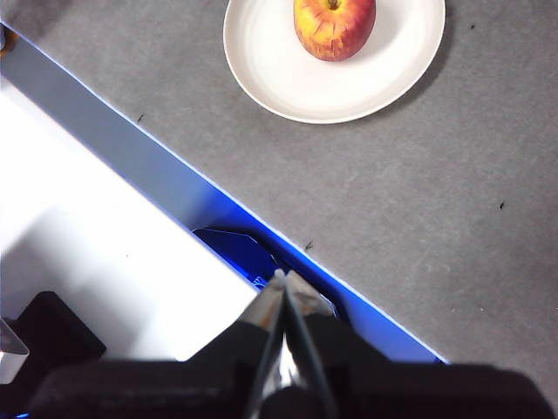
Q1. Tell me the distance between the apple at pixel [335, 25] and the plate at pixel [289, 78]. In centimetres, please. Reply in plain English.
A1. The distance from the apple at pixel [335, 25] to the plate at pixel [289, 78] is 7.5 cm.

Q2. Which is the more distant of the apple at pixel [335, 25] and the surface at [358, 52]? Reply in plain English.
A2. Of the apple at pixel [335, 25] and the surface at [358, 52], the camera is farther from the surface at [358, 52].

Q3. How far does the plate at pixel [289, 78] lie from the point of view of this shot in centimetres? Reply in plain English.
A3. The plate at pixel [289, 78] sits 37.9 cm from the camera.

